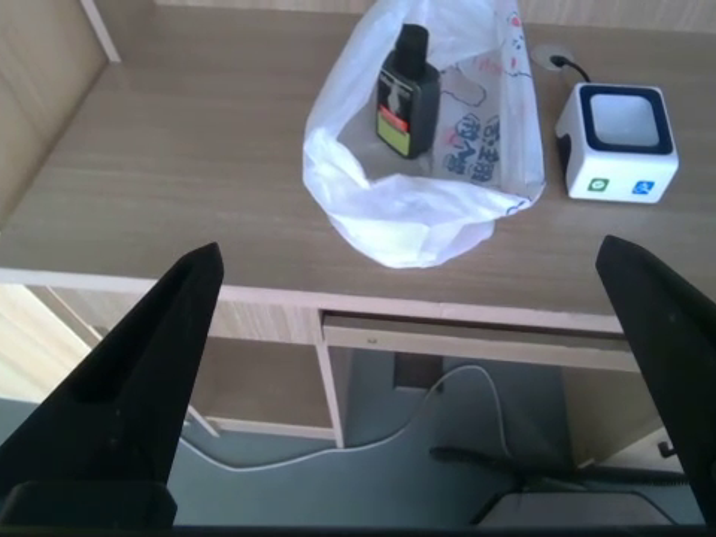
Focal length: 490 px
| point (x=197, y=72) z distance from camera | 64.5 centimetres |
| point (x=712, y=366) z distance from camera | 8.7 centimetres |
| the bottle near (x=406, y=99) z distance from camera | 49.2 centimetres |
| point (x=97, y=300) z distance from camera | 53.8 centimetres |
